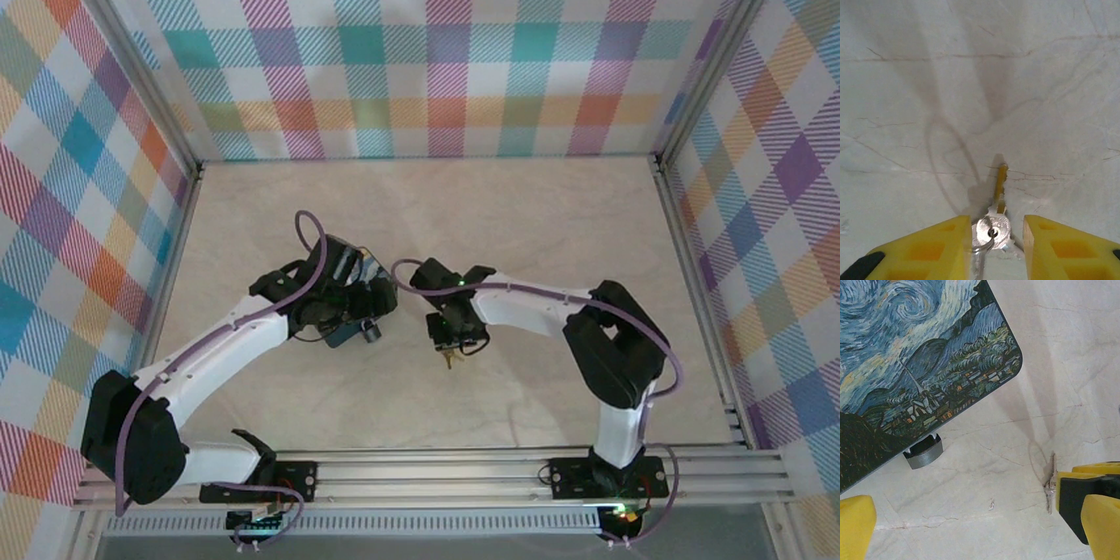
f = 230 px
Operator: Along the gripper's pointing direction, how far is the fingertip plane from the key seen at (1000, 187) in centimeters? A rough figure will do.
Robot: 2 centimeters
